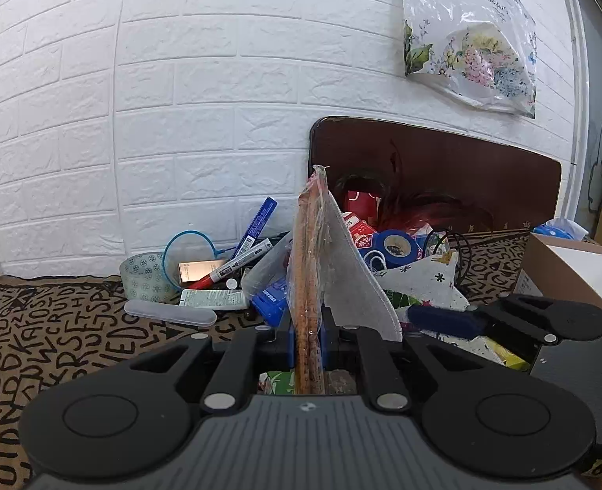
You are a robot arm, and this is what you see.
**Question:** The spot at 211,165 — depth? No need to be exact. Don't use digits.
**Answer:** Forty-four centimetres.

**Question:** The spot at 389,143 — depth? No need to be exact. Don't use digits.
**Answer:** Forty-eight centimetres.

**Question:** The spot at 67,279 — depth? No need to be exact. Don't use digits.
**Answer:** Forty centimetres.

